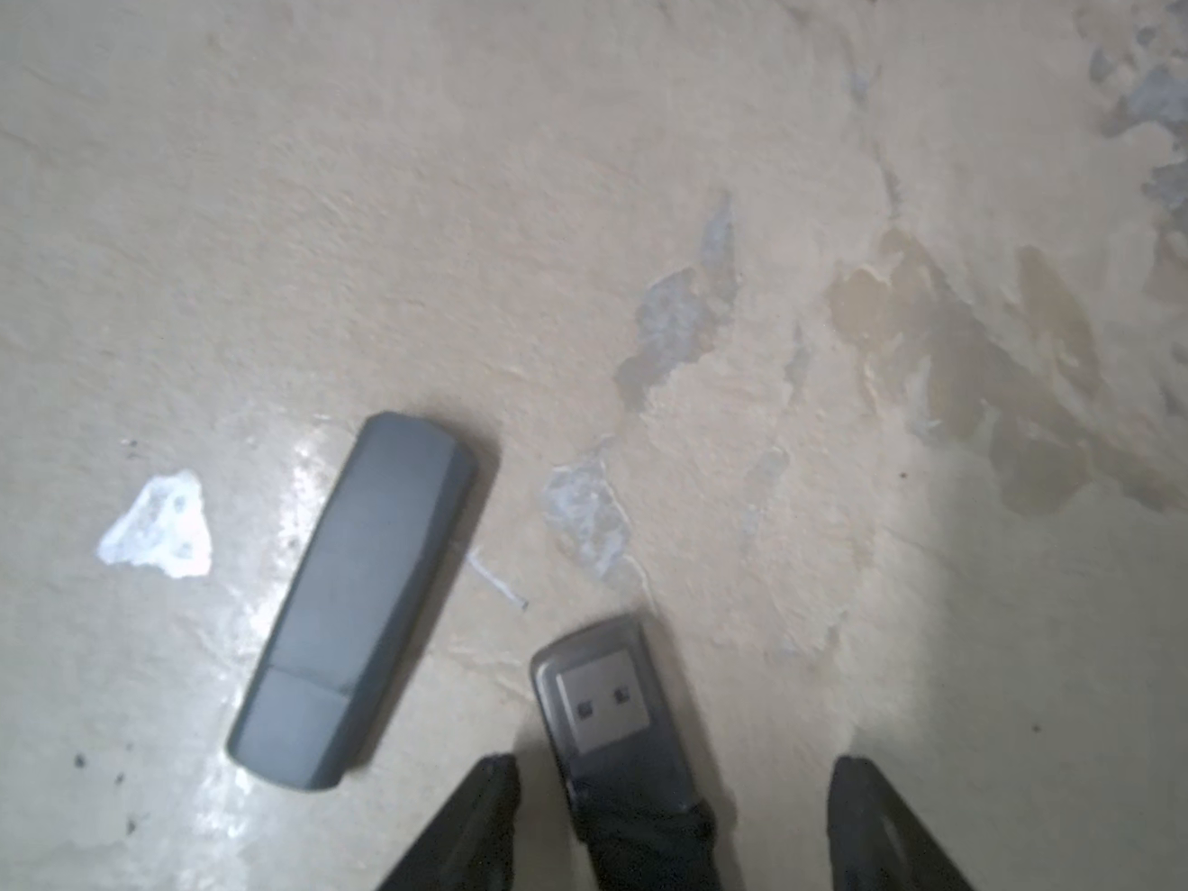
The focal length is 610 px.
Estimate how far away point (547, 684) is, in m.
0.097
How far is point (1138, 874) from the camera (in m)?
0.107
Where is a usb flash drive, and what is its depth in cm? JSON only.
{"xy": [616, 722], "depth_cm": 9.6}
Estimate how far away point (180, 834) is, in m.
0.095
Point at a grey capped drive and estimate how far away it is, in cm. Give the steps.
Location: (358, 590)
Edges: (292, 577), (414, 627)
Size in pixels = √((414 − 292)² + (627 − 577)²) = 132 px
Real size ≈ 2.0 cm
Distance from the camera = focal length × real size ÷ size in pixels = 610 × 2.0 ÷ 132 = 9.2 cm
